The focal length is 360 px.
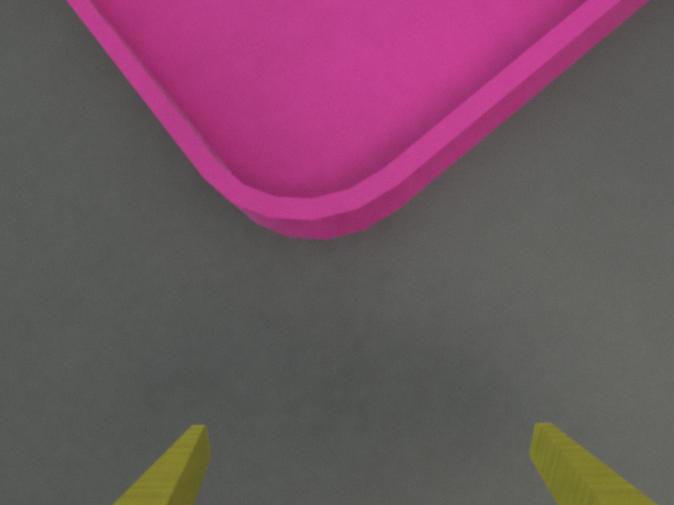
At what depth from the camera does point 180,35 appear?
0.17 m

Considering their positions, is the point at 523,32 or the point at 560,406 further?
the point at 523,32

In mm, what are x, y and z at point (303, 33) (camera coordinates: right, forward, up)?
(-15, 158, 97)

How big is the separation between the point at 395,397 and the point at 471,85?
0.12 metres

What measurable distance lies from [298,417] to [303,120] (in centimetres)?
11.5

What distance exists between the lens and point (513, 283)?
125mm

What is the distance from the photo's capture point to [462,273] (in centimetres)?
12.8

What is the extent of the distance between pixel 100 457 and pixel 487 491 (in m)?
0.14

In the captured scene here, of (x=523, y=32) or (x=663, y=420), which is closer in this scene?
(x=663, y=420)

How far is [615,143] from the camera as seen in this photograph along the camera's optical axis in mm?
131

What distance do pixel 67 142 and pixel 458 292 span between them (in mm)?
186

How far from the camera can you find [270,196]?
0.12 metres

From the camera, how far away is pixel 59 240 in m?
0.16

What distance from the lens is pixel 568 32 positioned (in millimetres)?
117

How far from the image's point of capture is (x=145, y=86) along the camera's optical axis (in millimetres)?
137

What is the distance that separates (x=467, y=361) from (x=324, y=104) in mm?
114

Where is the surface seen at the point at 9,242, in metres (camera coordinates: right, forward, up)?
(-0.146, 0.159, 0.004)

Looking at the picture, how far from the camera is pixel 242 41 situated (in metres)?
0.16

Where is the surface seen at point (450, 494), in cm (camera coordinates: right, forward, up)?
(3.6, 11.3, -7.7)

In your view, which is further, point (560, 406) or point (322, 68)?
point (322, 68)

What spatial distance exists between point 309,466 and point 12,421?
120mm
